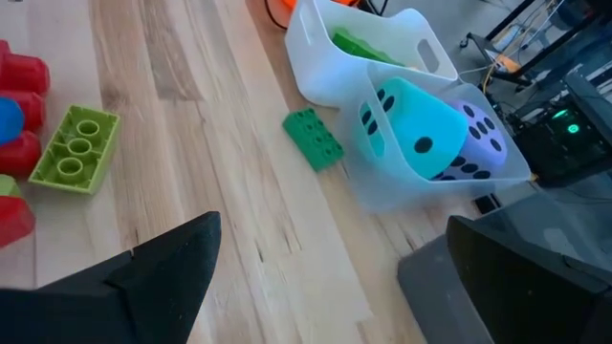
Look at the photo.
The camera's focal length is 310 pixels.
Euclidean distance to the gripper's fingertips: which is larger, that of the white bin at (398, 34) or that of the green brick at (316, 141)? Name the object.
the white bin
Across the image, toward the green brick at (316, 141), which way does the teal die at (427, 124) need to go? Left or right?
left
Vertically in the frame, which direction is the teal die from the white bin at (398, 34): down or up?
down
